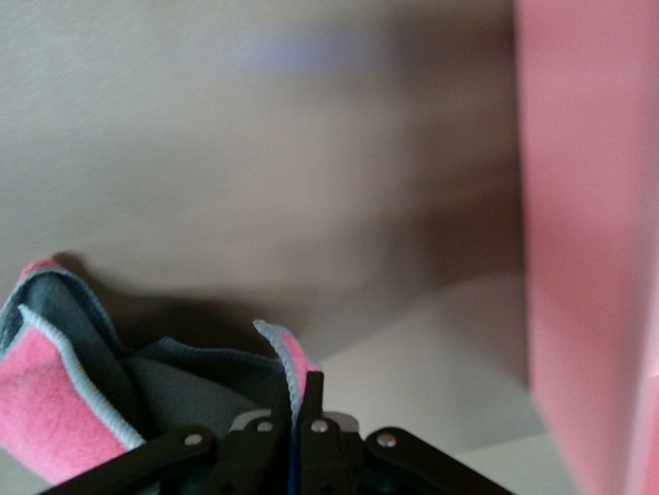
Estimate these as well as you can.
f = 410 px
[request] What's the distance from my viewpoint to the spot at pixel (131, 155)? Answer in centimeters. Return JSON.
[reply] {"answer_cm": 18.9}
[request] In this picture, how far from the camera is the spot at pixel (128, 327)? Answer in centimeters. Return JSON.
[reply] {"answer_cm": 23.3}
[request] Distance of the bin wall @ (593, 235) relative to the cloth @ (55, 398)? Answer in centimeters. Return JSON.
[reply] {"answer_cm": 22.6}
[request] Give the depth of the bin wall @ (593, 235) relative to the camera. Answer in centimeters. Return JSON.
[reply] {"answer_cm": 14.8}
[request] How distant is the spot at pixel (131, 155) from the spot at pixel (488, 170)? Answer in centimeters. Return JSON.
[reply] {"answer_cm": 17.3}
[request] How far back from the lens is the spot at pixel (283, 72)? Answer in centimeters. Return JSON.
[reply] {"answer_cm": 17.7}
[request] camera to the cloth @ (55, 398) distance pls
Answer in centimeters. Return JSON.
[reply] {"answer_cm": 17.3}
